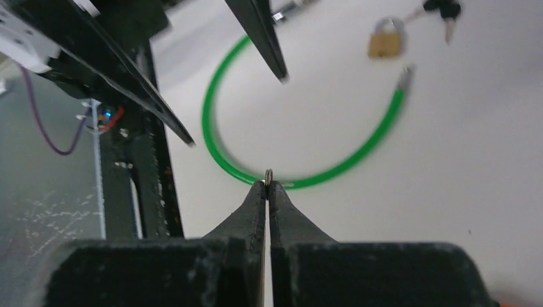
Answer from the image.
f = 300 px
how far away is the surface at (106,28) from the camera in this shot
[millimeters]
About 177 millimeters.
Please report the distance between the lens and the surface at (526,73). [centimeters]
About 32.4 centimeters.
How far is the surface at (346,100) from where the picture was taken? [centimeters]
About 39.4 centimeters.
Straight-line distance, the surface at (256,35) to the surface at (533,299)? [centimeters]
About 33.6 centimeters.
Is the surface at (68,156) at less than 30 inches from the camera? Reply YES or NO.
YES.
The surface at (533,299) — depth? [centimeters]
About 27.3 centimeters.
